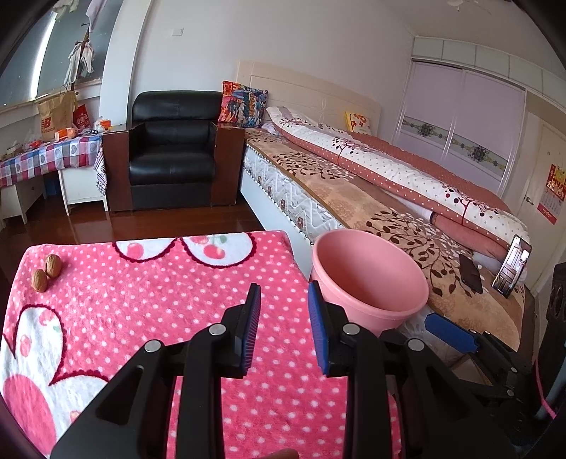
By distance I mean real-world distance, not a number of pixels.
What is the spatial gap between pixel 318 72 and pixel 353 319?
7.515ft

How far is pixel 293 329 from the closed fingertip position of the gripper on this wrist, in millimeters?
146

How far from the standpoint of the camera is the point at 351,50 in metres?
1.712

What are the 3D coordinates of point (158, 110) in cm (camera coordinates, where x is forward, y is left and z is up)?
(129.2, 97.9, 94.8)

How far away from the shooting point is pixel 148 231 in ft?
3.565

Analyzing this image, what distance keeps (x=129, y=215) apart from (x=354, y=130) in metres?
2.199

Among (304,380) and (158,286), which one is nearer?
(304,380)

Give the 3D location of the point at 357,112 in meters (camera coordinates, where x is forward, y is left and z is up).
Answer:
(2.122, -0.840, 1.374)

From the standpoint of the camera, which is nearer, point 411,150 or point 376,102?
point 376,102

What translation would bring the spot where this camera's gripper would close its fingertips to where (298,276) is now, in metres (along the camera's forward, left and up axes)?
(0.193, -0.022, -0.033)

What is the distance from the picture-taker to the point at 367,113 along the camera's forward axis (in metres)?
2.190

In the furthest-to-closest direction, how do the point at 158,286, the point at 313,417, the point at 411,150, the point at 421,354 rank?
the point at 411,150 > the point at 158,286 > the point at 313,417 > the point at 421,354

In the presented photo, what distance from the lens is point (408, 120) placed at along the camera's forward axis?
2.435m

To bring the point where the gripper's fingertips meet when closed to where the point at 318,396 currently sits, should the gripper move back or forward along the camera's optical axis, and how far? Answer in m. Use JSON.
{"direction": "forward", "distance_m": 0.047}

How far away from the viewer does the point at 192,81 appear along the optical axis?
1.400m

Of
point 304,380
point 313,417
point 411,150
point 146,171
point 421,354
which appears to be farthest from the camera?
point 411,150

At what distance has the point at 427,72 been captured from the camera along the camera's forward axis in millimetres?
1896

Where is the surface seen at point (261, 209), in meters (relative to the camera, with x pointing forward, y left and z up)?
(1.159, 0.118, 0.124)

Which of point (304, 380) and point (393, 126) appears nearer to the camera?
point (304, 380)

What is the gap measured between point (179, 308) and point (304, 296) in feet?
0.553

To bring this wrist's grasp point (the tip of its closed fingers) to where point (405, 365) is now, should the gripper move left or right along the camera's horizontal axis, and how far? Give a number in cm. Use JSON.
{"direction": "right", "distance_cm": 4.4}

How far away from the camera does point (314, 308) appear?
3.82 inches

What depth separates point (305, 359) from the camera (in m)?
0.216

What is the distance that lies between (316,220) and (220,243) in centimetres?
44.8

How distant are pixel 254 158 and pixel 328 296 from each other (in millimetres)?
1078

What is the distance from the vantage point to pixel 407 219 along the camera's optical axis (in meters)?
0.584
